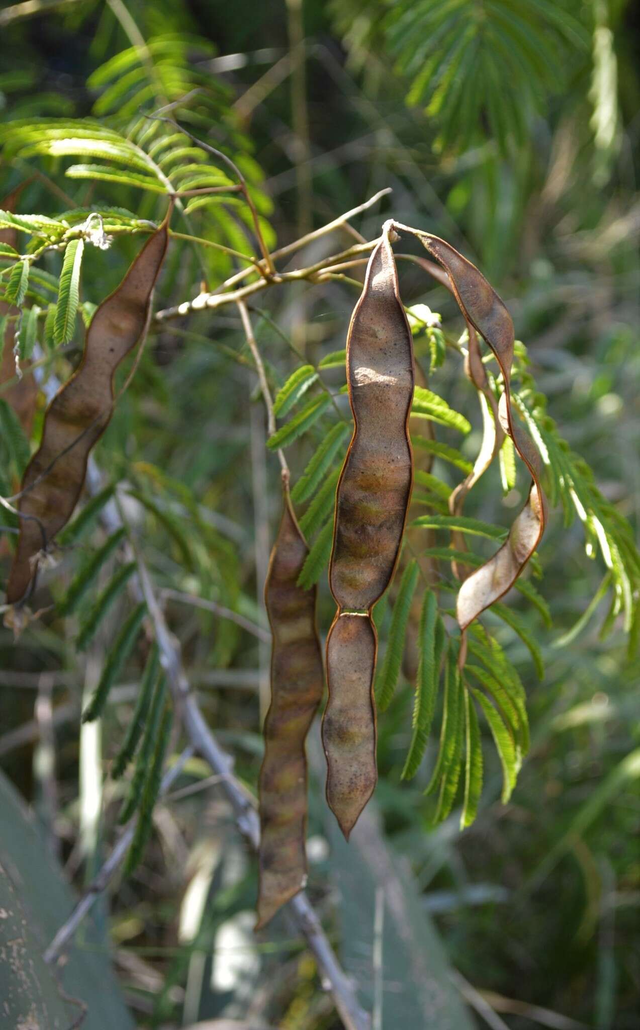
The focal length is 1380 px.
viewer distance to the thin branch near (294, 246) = 24.1 centimetres
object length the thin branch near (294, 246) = 4.6 centimetres
